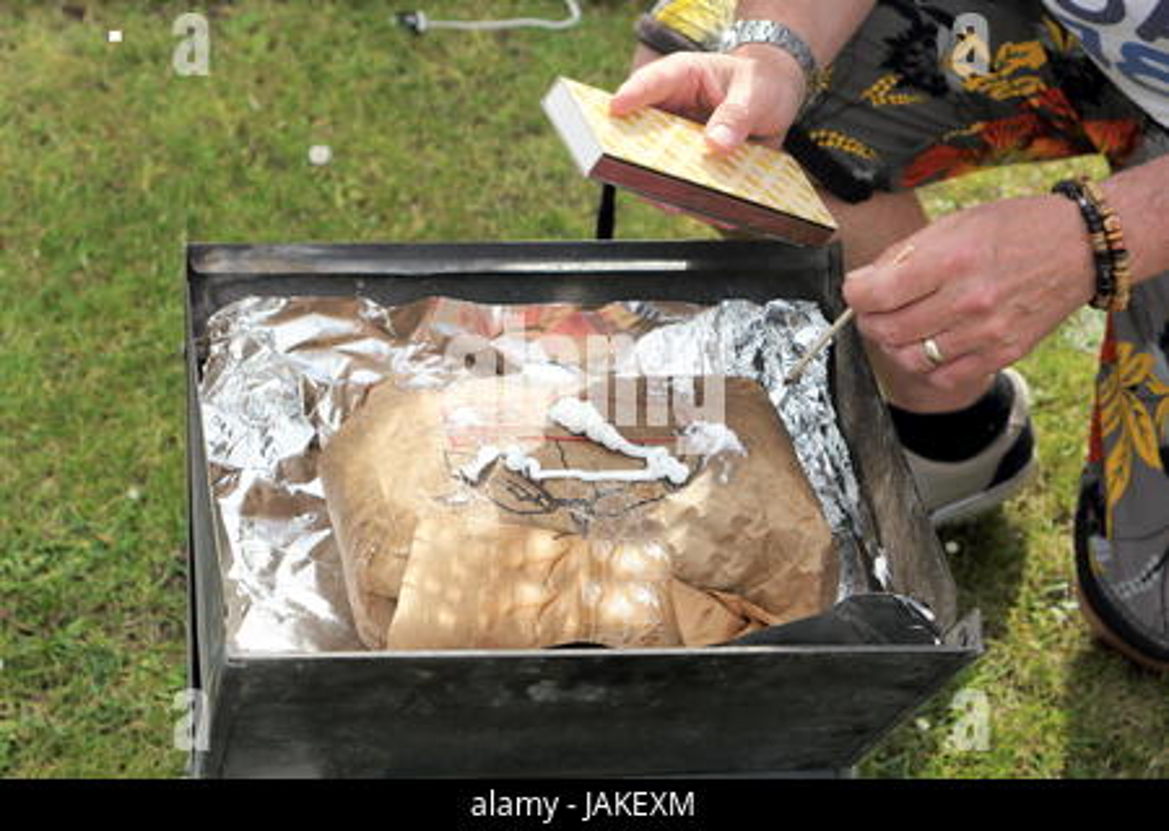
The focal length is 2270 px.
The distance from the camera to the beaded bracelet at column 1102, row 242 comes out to 125cm.
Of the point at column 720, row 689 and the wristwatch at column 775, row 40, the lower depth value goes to the point at column 720, row 689.
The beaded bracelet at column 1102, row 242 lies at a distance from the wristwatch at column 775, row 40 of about 25cm.
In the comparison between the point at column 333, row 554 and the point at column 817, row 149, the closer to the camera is the point at column 333, row 554.
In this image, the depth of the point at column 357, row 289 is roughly 134cm.
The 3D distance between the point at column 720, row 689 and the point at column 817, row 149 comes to 47cm.
